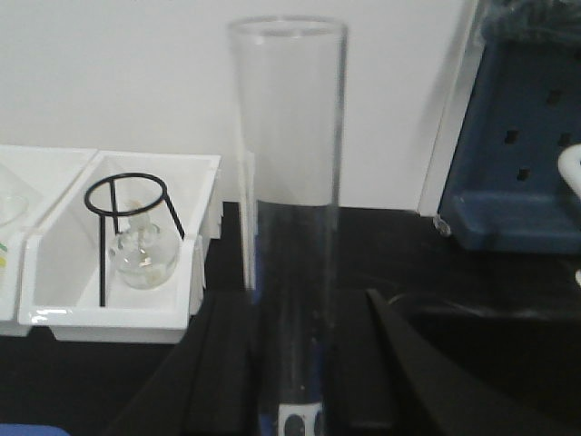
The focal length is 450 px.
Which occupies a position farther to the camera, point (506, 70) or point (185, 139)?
point (185, 139)

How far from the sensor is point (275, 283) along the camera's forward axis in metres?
0.092

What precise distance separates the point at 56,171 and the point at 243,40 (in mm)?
586

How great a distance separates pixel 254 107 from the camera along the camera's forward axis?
8.5 centimetres

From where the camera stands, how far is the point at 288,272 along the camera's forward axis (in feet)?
0.301

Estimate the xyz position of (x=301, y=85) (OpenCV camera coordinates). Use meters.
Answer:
(0.002, -0.022, 0.082)

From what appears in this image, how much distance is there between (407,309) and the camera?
0.517 meters

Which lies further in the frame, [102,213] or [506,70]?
[506,70]

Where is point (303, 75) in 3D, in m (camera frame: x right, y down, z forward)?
(0.002, -0.023, 0.082)

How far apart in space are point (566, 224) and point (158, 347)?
51.9 cm

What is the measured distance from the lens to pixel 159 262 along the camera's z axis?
1.633 ft

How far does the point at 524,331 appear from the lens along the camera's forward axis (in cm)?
51.5

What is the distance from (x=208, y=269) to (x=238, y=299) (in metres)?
0.461

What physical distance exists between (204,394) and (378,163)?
592 millimetres

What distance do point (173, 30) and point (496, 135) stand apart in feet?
1.402

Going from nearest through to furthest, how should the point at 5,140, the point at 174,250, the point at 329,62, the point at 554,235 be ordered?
the point at 329,62 < the point at 174,250 < the point at 554,235 < the point at 5,140

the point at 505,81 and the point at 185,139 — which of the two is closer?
the point at 505,81

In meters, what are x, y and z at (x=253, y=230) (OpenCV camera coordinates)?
(-0.007, 0.005, 0.090)

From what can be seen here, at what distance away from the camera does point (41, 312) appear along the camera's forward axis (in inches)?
16.25

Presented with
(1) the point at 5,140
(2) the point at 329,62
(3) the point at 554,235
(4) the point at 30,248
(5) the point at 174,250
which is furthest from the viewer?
(1) the point at 5,140

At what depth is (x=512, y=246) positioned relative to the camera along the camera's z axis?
1.881 feet

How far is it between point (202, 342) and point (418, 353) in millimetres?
42

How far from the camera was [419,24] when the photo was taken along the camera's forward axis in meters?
0.537
